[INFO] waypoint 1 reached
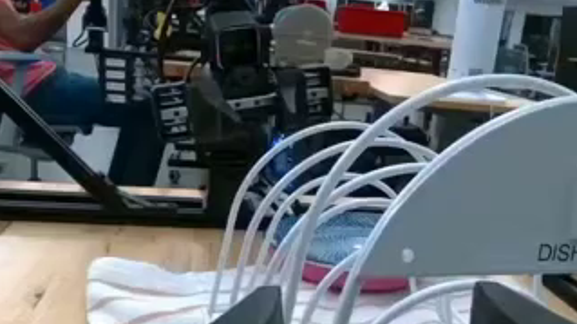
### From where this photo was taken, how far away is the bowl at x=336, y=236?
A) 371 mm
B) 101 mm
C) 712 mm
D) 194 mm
C

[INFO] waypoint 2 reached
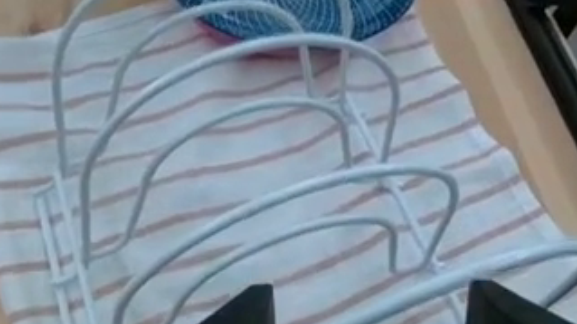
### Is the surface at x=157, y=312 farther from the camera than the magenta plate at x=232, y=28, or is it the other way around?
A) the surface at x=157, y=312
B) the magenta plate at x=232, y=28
B

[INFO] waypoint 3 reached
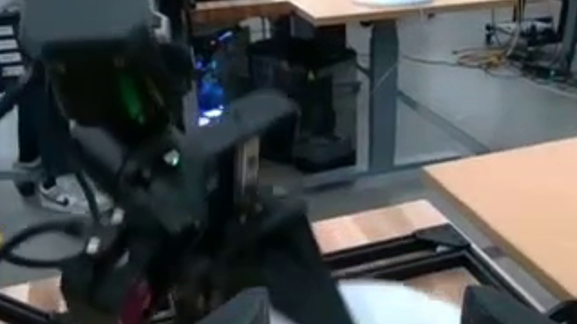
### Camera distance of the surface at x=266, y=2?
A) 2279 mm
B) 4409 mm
A

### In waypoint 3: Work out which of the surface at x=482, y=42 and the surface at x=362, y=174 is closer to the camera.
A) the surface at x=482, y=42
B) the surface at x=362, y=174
B

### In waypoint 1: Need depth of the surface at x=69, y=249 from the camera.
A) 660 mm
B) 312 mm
A

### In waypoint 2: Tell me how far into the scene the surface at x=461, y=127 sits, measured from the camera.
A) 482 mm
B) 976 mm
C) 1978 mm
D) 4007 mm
A

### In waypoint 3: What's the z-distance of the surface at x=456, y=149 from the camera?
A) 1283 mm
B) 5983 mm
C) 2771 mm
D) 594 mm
C

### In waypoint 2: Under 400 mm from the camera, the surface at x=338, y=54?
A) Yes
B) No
B

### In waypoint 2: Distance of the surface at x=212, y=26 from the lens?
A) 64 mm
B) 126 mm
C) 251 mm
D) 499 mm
D

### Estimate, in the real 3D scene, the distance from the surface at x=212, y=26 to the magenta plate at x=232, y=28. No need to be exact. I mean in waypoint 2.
16 mm.

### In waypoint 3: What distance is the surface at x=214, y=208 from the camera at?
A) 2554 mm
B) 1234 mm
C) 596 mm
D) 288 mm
D

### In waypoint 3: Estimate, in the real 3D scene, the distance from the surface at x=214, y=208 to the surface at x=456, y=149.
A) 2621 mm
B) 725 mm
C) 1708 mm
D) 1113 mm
A

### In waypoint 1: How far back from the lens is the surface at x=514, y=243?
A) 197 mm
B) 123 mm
A

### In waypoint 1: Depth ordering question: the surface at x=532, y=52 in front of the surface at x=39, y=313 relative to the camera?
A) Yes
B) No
B

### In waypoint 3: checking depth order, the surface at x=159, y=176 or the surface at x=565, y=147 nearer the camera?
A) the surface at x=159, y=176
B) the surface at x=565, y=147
A

